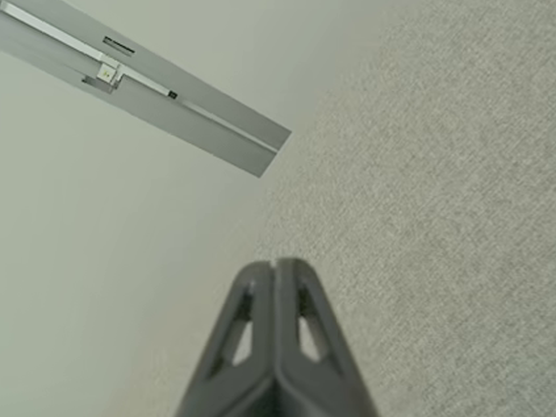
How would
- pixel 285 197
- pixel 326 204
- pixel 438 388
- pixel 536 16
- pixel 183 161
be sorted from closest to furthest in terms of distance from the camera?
1. pixel 438 388
2. pixel 536 16
3. pixel 326 204
4. pixel 285 197
5. pixel 183 161

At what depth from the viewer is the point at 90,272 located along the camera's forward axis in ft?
2.931

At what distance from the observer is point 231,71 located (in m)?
0.759

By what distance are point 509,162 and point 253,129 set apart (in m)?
0.563

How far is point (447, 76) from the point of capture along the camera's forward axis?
307 mm

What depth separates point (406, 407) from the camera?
0.774 ft

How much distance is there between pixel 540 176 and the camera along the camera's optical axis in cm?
22.9

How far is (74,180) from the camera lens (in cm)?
81.5

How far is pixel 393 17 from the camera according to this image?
40.3 cm

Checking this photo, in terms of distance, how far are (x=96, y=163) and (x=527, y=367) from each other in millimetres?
682

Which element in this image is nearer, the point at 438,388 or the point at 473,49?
the point at 438,388

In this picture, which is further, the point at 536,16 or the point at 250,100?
the point at 250,100

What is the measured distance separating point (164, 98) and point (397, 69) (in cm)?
46.2

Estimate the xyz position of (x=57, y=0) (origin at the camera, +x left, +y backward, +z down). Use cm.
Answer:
(23.7, -69.5, -22.3)

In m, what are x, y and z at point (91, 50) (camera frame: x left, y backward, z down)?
(0.210, -0.729, -0.177)

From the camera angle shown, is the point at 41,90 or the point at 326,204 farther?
the point at 41,90

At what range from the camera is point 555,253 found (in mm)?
211

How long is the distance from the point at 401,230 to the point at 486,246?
0.167 feet

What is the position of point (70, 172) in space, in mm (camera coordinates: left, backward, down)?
(260, -808, -44)

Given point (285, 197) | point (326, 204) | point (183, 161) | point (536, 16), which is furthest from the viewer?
point (183, 161)

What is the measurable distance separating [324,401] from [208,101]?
723mm

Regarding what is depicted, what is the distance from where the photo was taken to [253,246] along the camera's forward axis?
421 millimetres

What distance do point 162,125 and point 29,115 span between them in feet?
0.512
